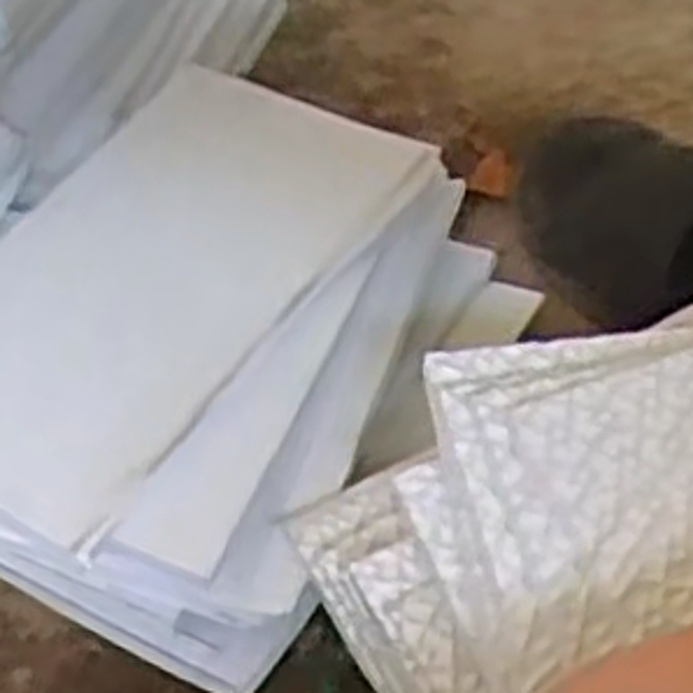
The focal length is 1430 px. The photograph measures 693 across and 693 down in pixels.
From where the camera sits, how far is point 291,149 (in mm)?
702

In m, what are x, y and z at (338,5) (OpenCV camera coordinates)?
(-0.006, -0.213, 0.914)

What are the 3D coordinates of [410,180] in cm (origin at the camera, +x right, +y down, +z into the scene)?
(3.0, -7.9, 69.7)

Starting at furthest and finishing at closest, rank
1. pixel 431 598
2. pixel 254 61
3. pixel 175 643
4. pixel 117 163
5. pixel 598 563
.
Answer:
pixel 254 61
pixel 117 163
pixel 175 643
pixel 431 598
pixel 598 563

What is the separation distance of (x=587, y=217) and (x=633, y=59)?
18.9cm

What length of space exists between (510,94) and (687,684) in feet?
1.878

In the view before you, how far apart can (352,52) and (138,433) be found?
13.72 inches

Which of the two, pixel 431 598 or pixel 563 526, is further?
pixel 431 598

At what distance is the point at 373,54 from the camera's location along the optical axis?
89.4cm

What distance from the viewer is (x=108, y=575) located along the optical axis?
57.5 cm

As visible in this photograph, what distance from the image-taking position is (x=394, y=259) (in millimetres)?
694

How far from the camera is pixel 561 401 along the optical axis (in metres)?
0.492

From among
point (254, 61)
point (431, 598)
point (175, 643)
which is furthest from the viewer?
point (254, 61)

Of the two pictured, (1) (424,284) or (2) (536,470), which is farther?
(1) (424,284)

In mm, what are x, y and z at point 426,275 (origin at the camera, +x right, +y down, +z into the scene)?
(39, -35, 710)

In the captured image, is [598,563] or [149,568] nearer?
[598,563]

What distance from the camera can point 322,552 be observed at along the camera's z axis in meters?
0.569

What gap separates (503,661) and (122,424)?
0.748 feet

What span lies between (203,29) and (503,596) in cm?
50.9

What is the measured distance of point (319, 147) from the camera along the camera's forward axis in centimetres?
70.3

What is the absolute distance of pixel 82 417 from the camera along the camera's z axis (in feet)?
2.080

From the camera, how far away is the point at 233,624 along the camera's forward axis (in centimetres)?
58.0

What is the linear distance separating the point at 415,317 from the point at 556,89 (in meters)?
0.257
